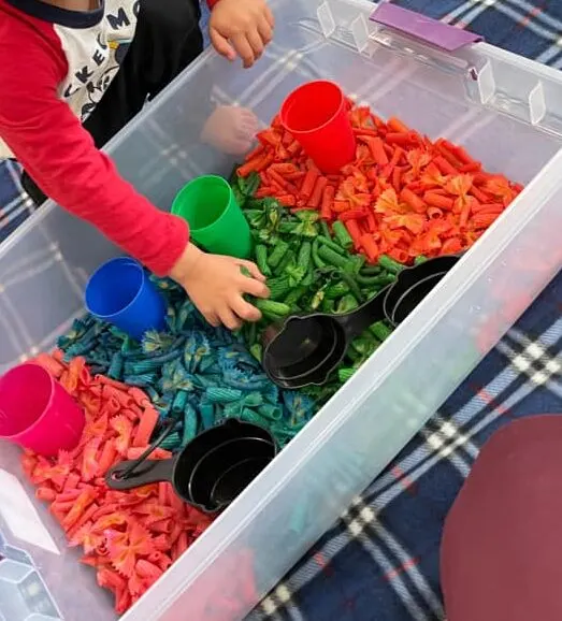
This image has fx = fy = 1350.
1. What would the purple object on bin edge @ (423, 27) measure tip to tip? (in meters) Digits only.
0.13
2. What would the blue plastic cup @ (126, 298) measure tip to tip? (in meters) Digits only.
0.10
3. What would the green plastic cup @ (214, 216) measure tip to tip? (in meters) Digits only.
0.11
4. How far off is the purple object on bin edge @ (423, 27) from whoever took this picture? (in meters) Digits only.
1.52
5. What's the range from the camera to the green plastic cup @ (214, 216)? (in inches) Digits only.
62
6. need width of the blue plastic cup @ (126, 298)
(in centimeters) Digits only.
7
